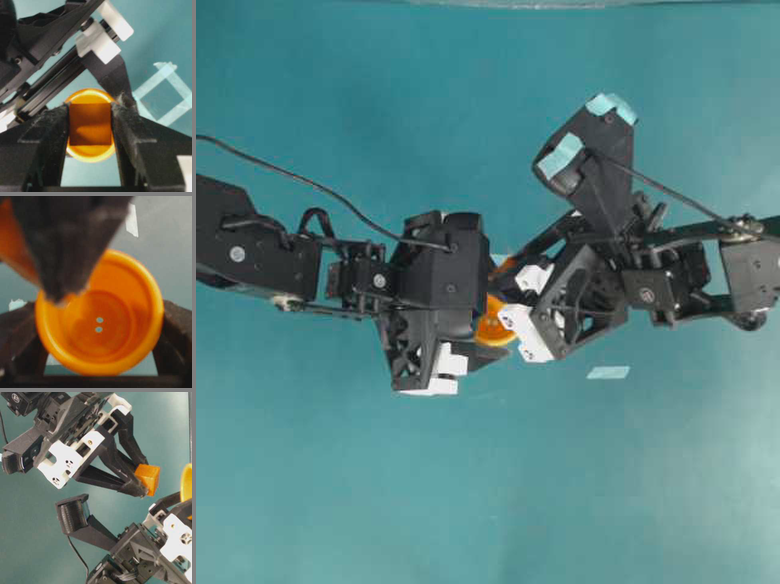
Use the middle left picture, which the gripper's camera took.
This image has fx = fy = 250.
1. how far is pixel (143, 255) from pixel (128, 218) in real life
about 0.040 meters
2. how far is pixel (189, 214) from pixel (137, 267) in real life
about 0.164 meters
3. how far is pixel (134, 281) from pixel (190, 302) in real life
about 0.125 meters
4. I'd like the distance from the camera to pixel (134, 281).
about 0.121 meters
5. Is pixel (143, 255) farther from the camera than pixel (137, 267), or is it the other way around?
pixel (143, 255)
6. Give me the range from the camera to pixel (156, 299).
about 0.110 meters
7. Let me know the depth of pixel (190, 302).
about 0.226 meters
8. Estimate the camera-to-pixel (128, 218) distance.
about 0.245 meters
